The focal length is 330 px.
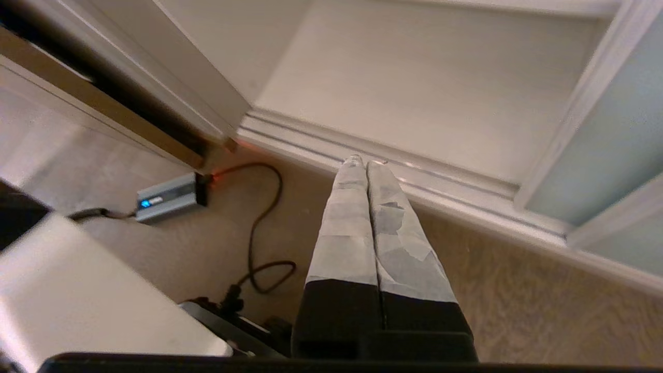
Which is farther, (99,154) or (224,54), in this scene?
(99,154)

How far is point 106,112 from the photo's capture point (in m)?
0.75

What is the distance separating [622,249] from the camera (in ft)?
1.74

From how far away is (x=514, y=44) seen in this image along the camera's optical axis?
30.76 inches

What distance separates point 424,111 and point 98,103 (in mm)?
750

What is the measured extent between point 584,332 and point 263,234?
750mm

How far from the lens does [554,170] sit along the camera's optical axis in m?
0.47

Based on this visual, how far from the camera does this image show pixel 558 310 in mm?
679

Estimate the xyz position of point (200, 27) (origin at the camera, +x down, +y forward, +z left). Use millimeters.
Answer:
(-360, 738, 303)

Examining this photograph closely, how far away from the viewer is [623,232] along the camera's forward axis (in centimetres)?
47.6

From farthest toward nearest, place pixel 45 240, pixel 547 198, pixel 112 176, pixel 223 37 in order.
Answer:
pixel 112 176
pixel 223 37
pixel 547 198
pixel 45 240

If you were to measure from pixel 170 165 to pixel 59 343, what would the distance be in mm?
922

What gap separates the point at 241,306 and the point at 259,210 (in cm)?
31.9

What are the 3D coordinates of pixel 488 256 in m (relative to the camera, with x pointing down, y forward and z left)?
(0.154, 0.735, -0.340)

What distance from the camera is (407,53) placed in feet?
2.83

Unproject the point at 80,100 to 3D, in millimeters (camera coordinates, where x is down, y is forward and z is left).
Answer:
(-187, 704, 551)

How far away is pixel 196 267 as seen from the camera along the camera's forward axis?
0.91 metres

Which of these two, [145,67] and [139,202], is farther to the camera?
[139,202]

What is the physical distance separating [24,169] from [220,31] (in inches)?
40.13

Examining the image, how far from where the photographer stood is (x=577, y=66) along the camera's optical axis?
0.71 meters

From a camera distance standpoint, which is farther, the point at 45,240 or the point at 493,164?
the point at 493,164

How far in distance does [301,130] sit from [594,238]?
2.199 ft

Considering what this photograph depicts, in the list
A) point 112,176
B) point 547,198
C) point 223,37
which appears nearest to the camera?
point 547,198
